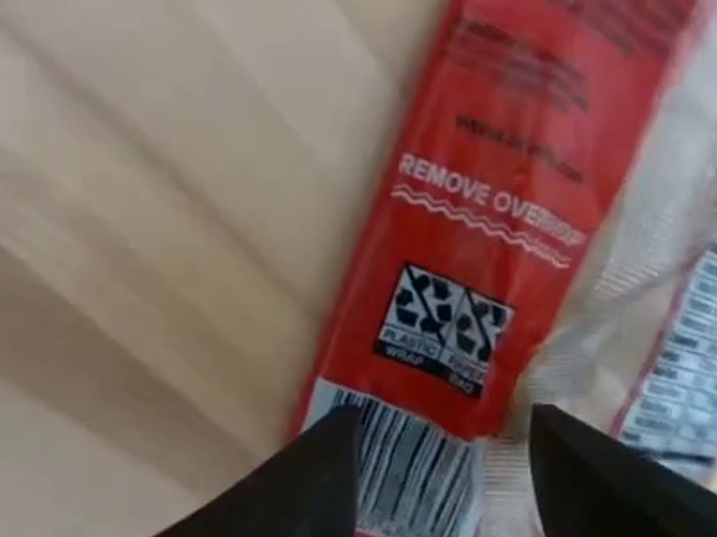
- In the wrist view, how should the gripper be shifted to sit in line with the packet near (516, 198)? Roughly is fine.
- Right 1 centimeter and up 4 centimeters
